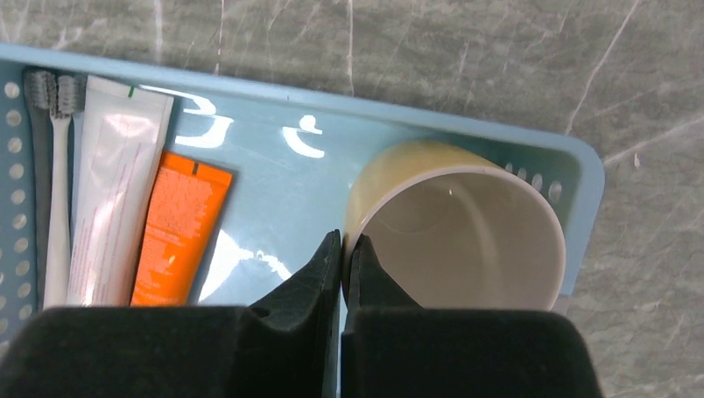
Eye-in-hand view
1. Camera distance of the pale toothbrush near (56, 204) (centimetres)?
22.6
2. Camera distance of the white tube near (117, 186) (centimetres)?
21.8
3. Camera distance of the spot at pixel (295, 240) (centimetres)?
24.3
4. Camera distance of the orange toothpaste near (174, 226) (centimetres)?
22.5
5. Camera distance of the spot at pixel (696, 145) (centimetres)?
22.2
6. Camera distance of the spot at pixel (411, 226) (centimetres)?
21.2
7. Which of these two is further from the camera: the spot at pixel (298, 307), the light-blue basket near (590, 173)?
light-blue basket near (590, 173)
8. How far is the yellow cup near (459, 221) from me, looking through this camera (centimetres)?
19.4
